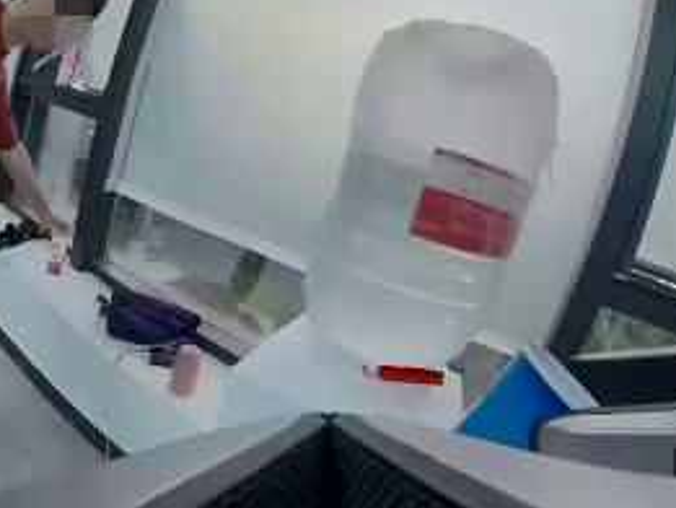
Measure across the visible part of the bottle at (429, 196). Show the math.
Physical size ≈ 22.4 cm
Endpoints: (340, 172), (522, 222)
Size in the image = sqrt((522 - 340)^2 + (222 - 172)^2) = 189 px
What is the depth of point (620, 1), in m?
0.84
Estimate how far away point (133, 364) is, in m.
1.05
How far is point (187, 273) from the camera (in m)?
1.43
